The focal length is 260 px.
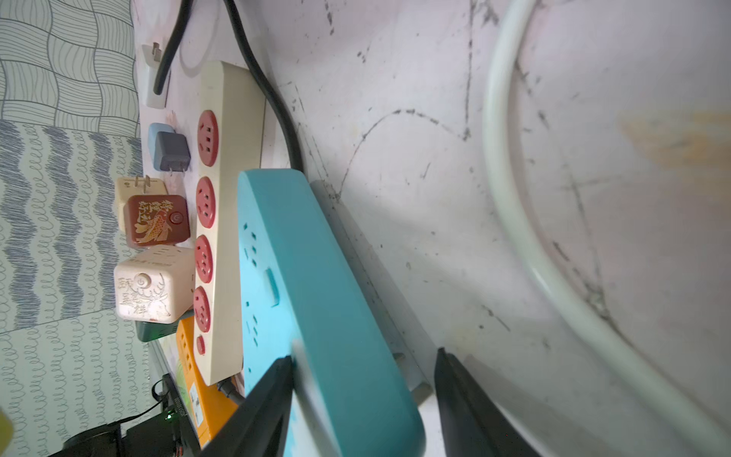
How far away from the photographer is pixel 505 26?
79mm

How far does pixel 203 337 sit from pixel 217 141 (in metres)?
0.161

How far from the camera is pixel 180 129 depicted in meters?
0.334

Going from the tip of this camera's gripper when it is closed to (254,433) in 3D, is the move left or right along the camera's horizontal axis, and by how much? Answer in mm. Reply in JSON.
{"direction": "left", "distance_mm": 29}

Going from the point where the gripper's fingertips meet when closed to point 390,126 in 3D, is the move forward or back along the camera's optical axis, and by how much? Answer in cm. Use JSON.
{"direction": "forward", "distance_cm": 1.9}

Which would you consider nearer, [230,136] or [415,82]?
[415,82]

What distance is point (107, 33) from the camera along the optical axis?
498mm

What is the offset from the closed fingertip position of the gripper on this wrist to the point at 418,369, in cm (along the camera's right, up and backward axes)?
(2.5, -1.0, -1.8)

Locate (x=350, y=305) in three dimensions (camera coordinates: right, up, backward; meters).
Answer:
(-0.004, -0.029, -0.098)

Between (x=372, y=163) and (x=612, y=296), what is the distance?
94 millimetres

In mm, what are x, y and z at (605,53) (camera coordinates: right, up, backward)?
(64, 42, -67)

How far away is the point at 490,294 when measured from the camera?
91 millimetres

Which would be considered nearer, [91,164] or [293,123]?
[293,123]

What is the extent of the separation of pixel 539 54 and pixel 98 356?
880 mm

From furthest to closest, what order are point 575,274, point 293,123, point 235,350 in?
1. point 235,350
2. point 293,123
3. point 575,274

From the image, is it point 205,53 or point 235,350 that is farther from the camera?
point 205,53

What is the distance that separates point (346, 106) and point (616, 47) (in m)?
0.099

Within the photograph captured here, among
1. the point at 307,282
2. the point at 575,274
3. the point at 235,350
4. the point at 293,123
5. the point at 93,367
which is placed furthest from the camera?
the point at 93,367

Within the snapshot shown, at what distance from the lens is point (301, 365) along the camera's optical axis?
88 millimetres

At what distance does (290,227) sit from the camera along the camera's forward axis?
0.368 feet

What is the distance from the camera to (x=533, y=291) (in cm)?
8.2

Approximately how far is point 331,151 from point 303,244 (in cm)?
5.6

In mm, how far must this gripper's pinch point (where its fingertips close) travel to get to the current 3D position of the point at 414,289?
37

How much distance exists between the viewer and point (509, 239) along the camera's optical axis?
0.082m

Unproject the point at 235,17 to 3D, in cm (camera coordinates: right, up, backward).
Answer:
(-8.9, 13.6, -18.0)

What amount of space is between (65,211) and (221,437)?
699 mm

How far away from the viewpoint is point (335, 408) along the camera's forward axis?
7.7cm
